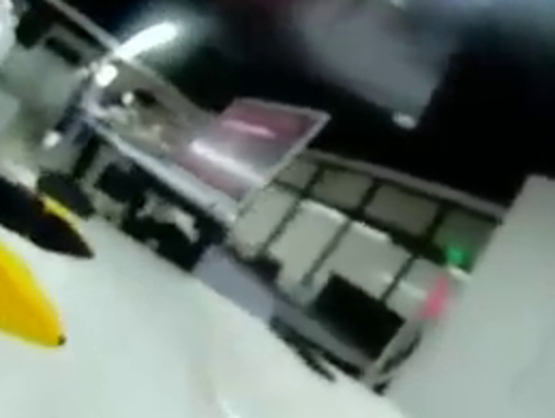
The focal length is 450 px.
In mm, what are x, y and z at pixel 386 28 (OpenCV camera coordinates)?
(215, -349, 812)

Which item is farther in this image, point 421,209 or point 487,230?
point 421,209

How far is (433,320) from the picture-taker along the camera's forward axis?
2.918m

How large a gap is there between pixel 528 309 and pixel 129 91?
14.437 feet

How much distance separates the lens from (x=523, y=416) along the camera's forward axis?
7.426 feet

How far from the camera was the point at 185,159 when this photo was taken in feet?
3.312

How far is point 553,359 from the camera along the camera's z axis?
235.5 centimetres

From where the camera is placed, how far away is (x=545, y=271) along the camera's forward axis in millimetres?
2682

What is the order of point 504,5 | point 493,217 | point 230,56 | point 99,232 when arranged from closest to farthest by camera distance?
point 99,232 → point 230,56 → point 504,5 → point 493,217

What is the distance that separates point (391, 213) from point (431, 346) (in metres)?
1.995

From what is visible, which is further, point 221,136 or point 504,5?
point 504,5

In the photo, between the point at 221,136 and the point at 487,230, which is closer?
the point at 221,136

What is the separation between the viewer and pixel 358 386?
1034 millimetres

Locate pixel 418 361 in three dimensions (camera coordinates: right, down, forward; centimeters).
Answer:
(96.8, 97.8, 282.0)

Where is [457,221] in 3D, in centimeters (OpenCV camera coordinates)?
(172.5, 7.8, 412.8)

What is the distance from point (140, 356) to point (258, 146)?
0.614m

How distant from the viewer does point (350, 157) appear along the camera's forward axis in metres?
5.195

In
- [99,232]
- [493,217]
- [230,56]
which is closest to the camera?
[99,232]

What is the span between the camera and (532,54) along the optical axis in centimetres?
241.1

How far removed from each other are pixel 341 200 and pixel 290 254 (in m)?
0.830

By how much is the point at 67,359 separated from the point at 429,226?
4.389m

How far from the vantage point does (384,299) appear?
414.8 centimetres

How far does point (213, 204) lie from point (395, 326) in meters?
2.533
